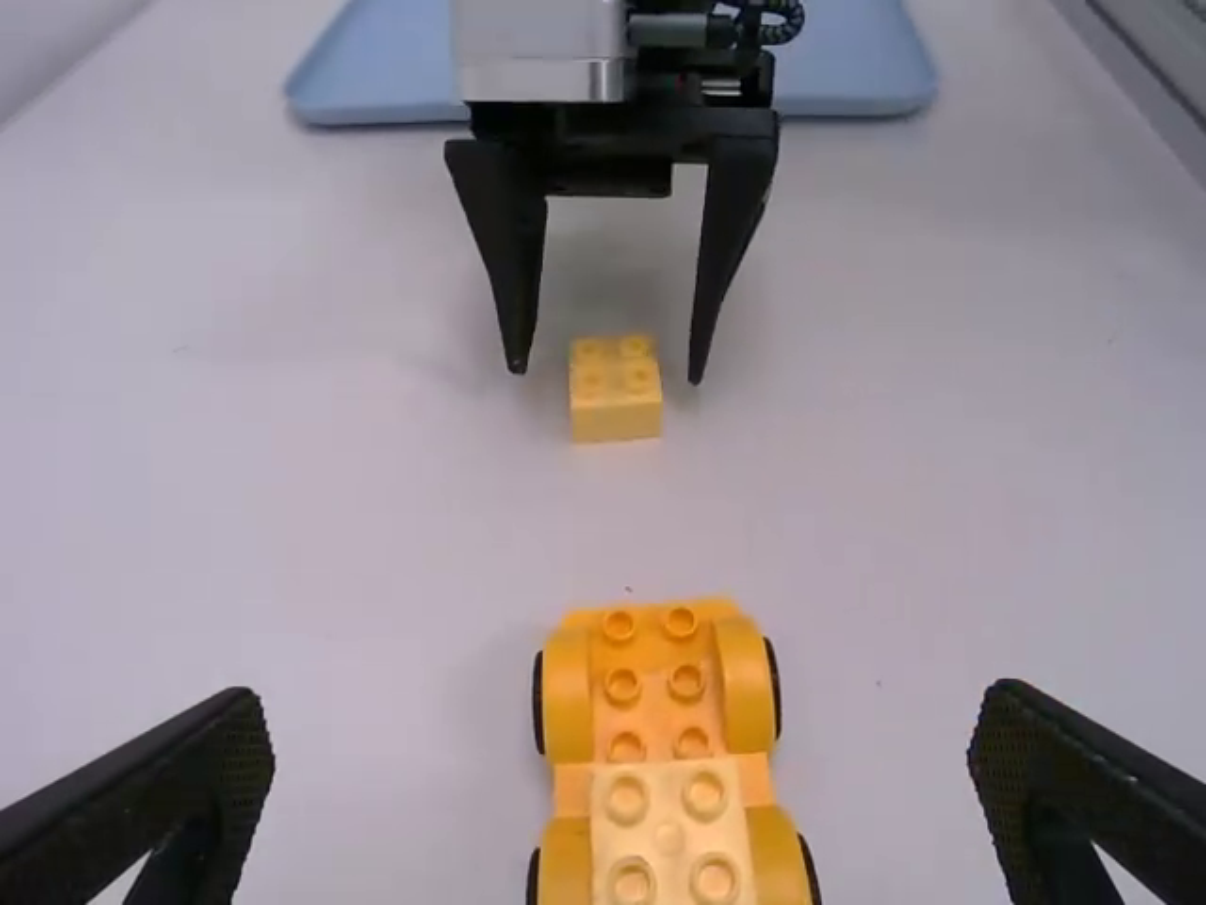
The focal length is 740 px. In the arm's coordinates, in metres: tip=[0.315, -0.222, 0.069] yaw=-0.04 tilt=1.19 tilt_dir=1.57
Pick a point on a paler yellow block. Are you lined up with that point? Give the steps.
Paler yellow block: pixel (669, 834)
Where the gripper would land if lowered straight down: (657, 860)
Offset right in the picture ≈ 0.003 m
Offset up in the picture ≈ 0.005 m
Picture right, in the arm's axes = (cos(yaw), sin(yaw)) = (cos(-0.04), sin(-0.04)) = (0.999, -0.040)
Picture up, in the arm's axes = (-sin(yaw), cos(yaw)) = (0.040, 0.999)
Move = offset right × picture right + offset up × picture up = 0.003 × (0.999, -0.040) + 0.005 × (0.040, 0.999) = (0.003, 0.005) m
Target = tip + move = (0.315, -0.222) + (0.003, 0.005) = (0.318, -0.217) m
Length of the move = √(0.003² + 0.005²) = 0.006 m
Lined up (within 0.02 m)? 0.006 < 0.02, so yes
